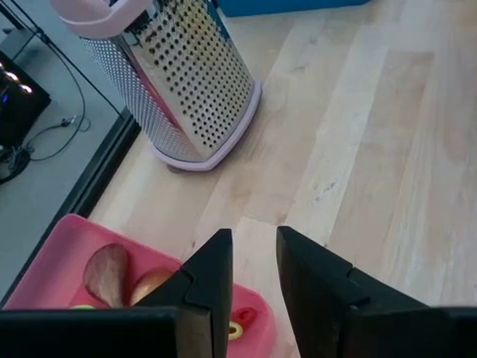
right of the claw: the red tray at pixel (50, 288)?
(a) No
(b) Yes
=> (a)
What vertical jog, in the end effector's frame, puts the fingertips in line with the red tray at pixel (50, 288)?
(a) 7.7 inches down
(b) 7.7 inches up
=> (a)
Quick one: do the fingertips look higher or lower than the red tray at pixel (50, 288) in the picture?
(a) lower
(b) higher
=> (b)
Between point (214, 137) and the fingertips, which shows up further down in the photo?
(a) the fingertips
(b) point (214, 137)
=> (a)
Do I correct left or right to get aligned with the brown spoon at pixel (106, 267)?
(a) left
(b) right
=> (a)
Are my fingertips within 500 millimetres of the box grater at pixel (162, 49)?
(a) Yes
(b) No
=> (a)
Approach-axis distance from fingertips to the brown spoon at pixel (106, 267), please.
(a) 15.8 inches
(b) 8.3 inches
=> (b)
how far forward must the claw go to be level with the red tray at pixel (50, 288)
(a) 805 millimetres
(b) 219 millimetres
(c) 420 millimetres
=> (b)
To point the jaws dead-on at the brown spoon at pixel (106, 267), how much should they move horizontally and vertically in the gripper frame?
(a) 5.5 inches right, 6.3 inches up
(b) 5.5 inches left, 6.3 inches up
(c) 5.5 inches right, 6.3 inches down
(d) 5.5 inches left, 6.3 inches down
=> (d)
